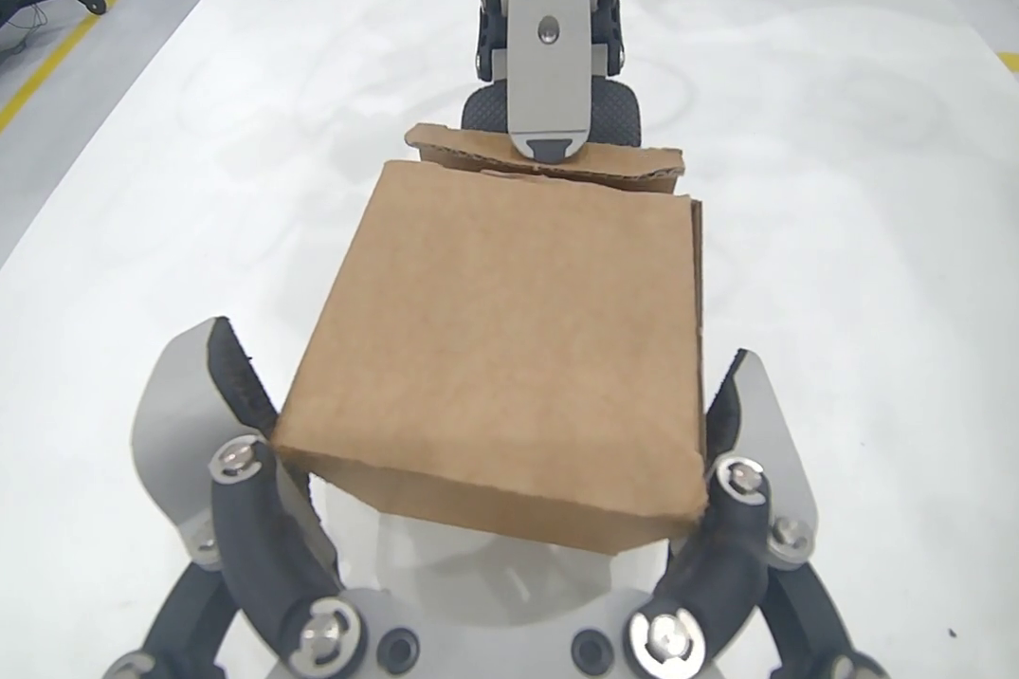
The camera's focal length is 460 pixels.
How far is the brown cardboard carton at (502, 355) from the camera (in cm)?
9.6
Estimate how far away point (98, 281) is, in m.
0.21
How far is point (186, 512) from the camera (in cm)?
8.4
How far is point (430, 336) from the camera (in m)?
0.10
